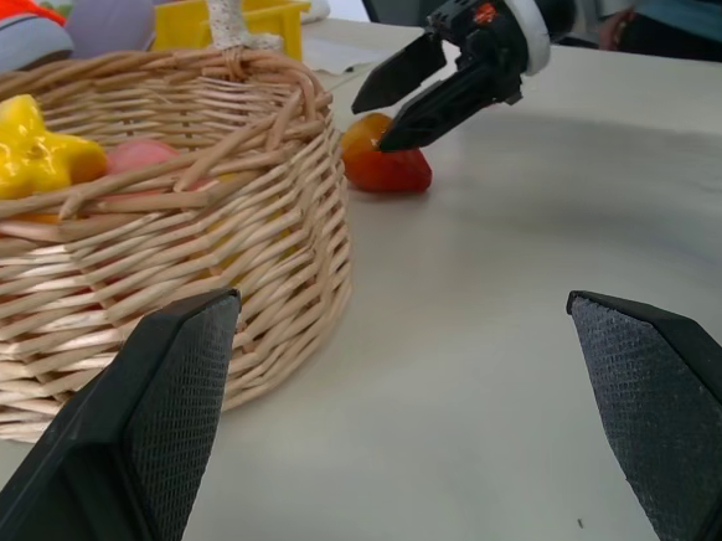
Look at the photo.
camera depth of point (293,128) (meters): 0.18
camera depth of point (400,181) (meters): 0.33
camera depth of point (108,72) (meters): 0.28
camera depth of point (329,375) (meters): 0.21
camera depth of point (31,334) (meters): 0.15
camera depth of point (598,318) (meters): 0.09
